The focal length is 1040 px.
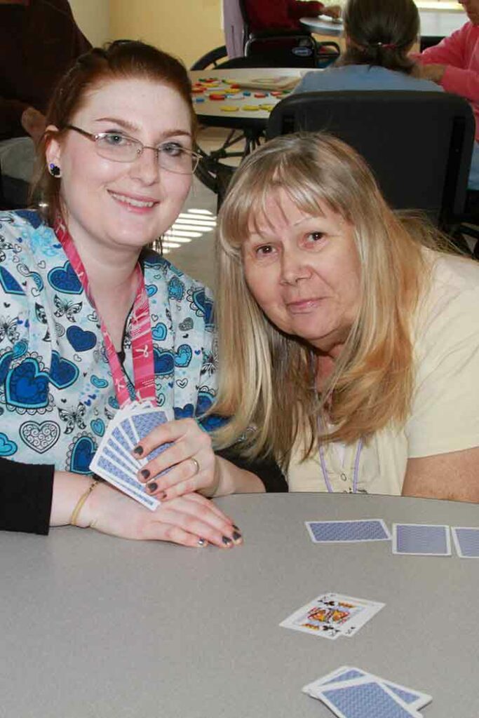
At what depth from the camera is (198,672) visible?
1085mm

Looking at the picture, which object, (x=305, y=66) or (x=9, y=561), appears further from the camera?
(x=305, y=66)

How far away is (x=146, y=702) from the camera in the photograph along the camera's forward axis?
103 centimetres

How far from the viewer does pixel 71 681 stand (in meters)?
1.06

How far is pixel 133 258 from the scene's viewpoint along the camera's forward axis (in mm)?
1867

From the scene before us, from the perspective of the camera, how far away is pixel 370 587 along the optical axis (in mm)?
1278

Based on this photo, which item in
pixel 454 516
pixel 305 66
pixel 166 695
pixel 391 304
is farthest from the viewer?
pixel 305 66

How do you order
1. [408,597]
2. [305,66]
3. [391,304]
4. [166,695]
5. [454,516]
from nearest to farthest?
1. [166,695]
2. [408,597]
3. [454,516]
4. [391,304]
5. [305,66]

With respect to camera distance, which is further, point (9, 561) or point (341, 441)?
point (341, 441)

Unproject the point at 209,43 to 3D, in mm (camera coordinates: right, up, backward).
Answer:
(-315, 3297, -10883)

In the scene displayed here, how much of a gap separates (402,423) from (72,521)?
616mm

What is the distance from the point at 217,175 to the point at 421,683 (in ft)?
14.6

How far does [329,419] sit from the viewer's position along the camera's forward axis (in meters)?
1.93

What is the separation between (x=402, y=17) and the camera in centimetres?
402

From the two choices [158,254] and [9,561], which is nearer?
[9,561]

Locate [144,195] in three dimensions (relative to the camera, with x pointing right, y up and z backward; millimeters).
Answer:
(-161, 279, -1774)

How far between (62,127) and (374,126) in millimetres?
1802

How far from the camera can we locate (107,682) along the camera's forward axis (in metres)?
1.06

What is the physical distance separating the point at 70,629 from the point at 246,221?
871 mm

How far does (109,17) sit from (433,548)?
10.6 m

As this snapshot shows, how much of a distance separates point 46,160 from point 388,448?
798mm

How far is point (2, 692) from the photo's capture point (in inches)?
41.1

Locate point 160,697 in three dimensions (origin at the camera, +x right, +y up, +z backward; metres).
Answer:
(-0.08, -0.34, -1.04)
